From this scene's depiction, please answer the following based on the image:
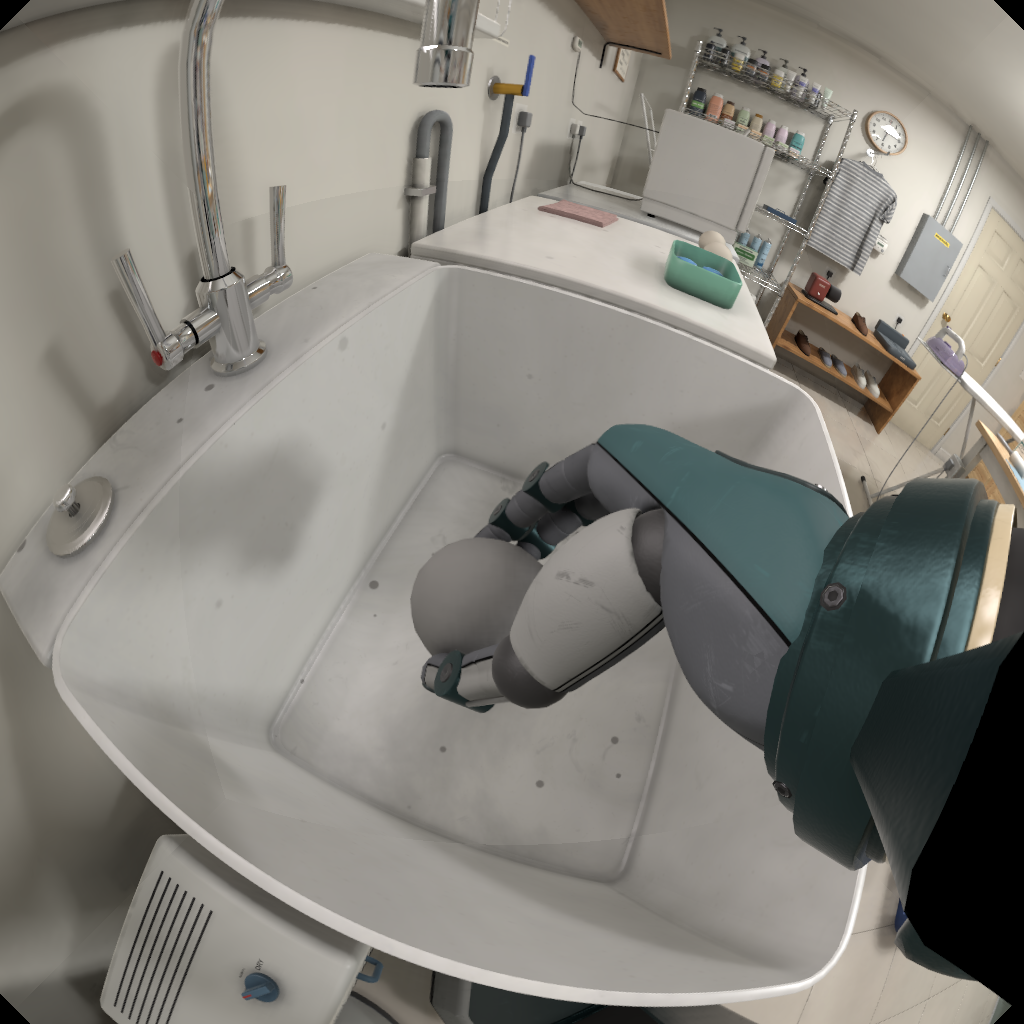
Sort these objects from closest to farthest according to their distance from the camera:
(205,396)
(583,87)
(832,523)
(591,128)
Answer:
(832,523)
(205,396)
(583,87)
(591,128)

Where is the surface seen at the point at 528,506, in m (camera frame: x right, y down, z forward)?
(0.007, -0.002, 0.176)

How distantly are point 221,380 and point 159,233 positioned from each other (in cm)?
14.8

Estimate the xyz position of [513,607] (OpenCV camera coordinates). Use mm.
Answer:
(1, 34, 147)

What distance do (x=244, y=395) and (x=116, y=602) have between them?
177mm

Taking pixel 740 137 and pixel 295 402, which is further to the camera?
pixel 740 137

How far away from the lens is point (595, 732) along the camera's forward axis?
449 mm

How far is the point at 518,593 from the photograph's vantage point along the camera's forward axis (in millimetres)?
149

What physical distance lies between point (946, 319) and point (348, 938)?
3.88 meters

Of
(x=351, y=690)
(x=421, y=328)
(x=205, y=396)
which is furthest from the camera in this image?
(x=421, y=328)

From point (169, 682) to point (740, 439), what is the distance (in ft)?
2.15

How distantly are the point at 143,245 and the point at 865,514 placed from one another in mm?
431

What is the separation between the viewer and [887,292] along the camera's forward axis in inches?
70.56

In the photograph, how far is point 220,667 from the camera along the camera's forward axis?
0.968 ft

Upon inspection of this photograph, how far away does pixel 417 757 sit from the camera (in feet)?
1.33

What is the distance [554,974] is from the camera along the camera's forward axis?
104 millimetres

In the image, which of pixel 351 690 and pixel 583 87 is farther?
pixel 583 87

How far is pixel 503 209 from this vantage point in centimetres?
73.1

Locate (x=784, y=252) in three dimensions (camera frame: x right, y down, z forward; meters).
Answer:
(1.775, -1.690, 1.994)

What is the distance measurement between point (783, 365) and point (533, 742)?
3.07m

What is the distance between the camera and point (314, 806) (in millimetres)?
250

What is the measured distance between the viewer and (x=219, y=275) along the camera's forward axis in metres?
0.23

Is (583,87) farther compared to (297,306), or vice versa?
(583,87)
